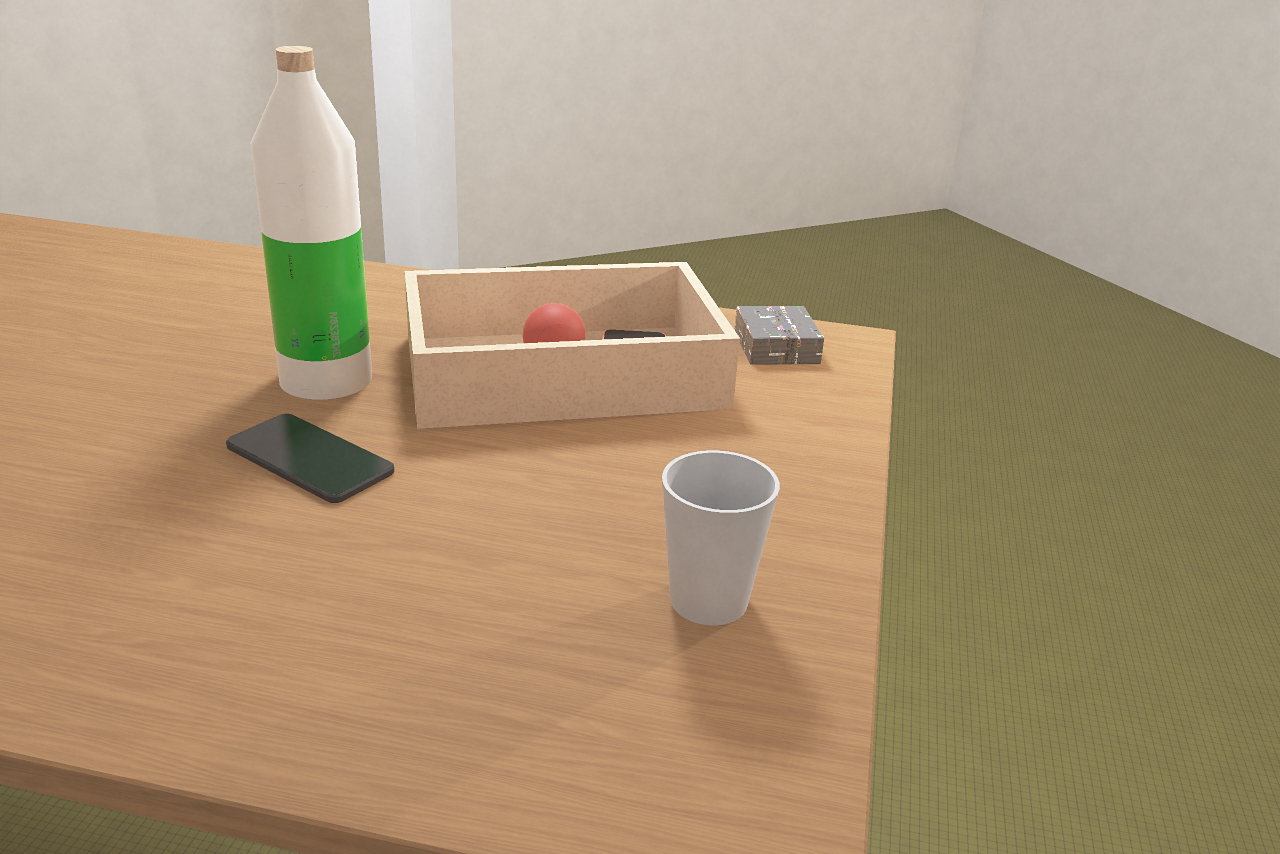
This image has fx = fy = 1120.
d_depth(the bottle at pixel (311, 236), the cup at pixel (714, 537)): 9.3 inches
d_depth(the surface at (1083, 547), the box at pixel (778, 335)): 49.7 inches
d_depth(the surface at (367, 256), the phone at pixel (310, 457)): 99.4 inches
